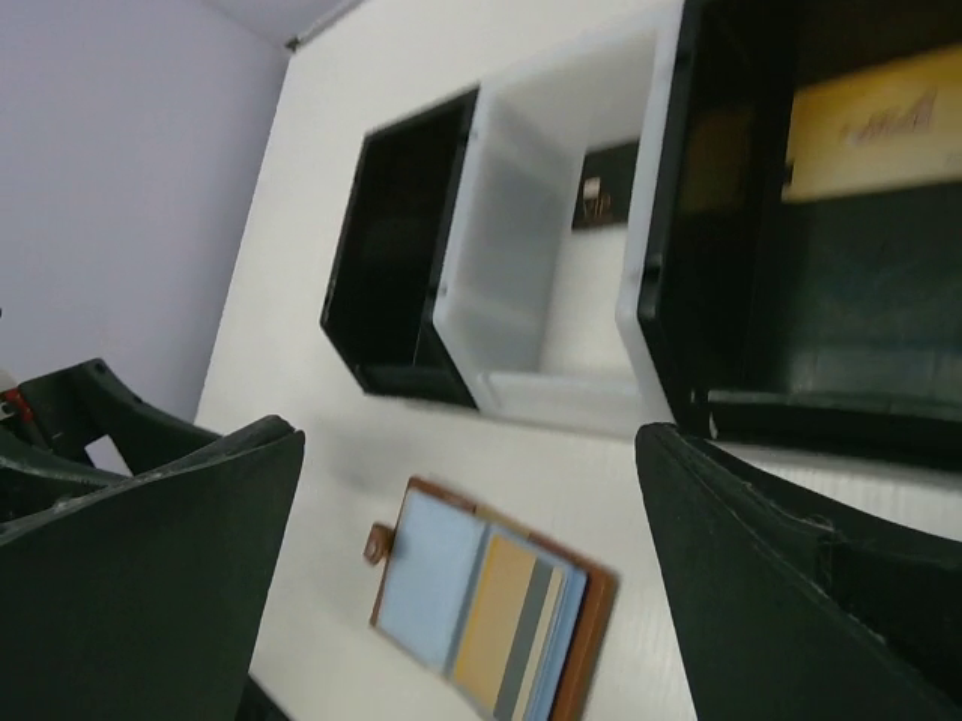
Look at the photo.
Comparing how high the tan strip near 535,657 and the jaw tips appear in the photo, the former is lower.
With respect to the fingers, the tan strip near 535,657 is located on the right.
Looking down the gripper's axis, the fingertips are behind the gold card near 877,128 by 0.148 m.
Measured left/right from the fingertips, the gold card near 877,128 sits 0.169 m to the right.
